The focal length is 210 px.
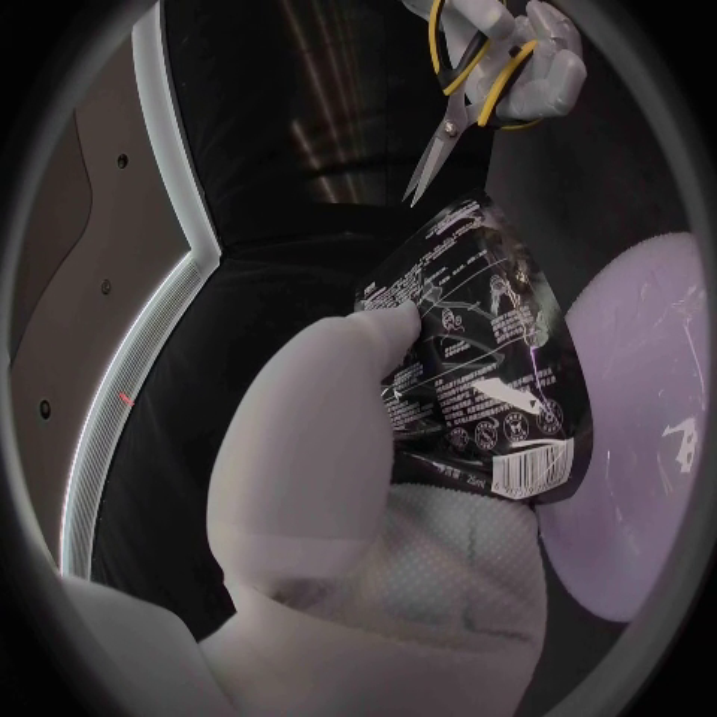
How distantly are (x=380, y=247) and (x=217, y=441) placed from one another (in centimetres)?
112.4

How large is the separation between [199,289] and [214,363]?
646 millimetres

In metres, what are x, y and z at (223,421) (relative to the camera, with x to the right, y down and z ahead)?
(-0.530, 0.198, 0.668)

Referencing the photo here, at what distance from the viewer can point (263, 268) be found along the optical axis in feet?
3.83

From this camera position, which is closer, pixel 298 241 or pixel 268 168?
pixel 268 168

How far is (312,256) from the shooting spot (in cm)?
115.9

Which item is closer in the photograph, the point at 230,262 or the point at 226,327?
the point at 226,327

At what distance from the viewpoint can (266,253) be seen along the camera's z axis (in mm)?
1222

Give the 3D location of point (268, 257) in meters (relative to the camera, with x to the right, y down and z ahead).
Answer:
(-0.604, -0.528, 1.195)

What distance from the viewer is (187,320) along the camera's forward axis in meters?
0.98

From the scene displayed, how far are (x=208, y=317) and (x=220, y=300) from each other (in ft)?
0.38

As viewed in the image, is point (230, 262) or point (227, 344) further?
point (230, 262)

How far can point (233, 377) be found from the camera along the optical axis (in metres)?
0.77

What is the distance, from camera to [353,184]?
95.2 cm

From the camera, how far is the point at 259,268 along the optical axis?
3.856 ft

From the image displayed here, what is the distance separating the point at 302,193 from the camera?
100.8 centimetres

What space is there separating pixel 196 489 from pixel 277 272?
1.00 metres

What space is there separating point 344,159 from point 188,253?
1.08 meters

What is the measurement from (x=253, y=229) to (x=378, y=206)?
2.747 ft

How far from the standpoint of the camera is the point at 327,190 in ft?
3.25

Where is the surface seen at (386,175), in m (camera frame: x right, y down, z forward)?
(0.133, -0.753, 0.886)
